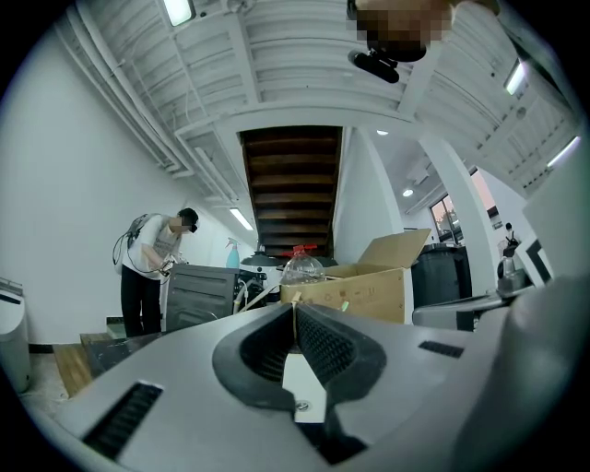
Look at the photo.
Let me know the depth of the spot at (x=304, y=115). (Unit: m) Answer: 1.182 m.
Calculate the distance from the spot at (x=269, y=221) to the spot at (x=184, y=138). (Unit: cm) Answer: 177.4 cm.
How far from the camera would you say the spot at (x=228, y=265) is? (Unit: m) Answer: 0.780 m.
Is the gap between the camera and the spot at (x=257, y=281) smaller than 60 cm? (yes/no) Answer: No.
